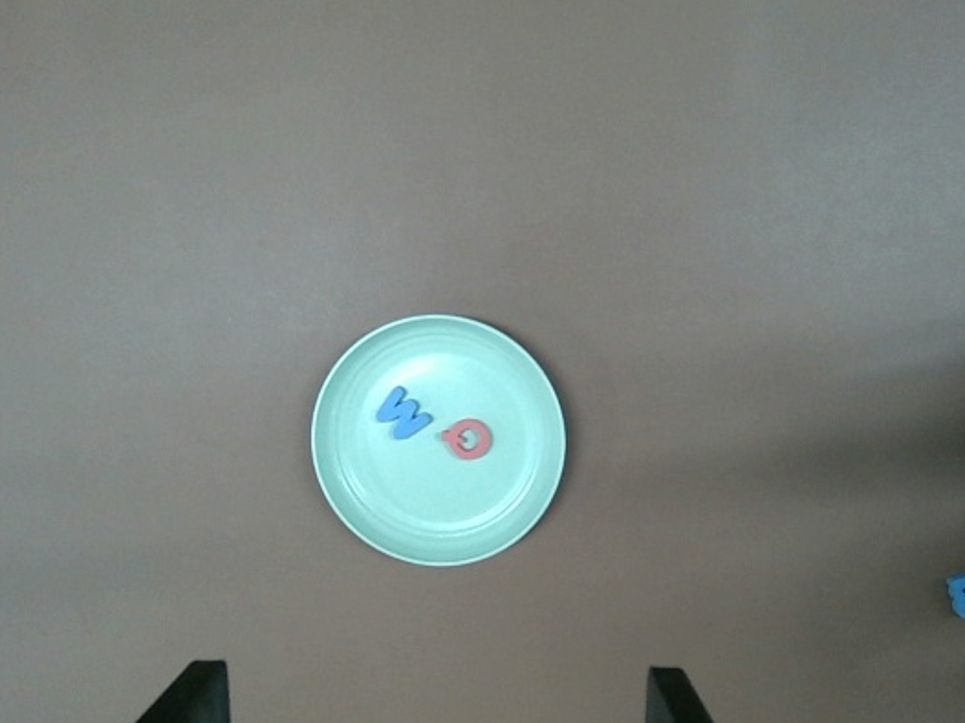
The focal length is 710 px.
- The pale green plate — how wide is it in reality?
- roughly 0.202m
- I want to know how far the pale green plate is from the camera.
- roughly 0.585m
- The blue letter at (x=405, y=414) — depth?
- roughly 0.572m
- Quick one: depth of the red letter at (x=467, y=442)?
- roughly 0.574m
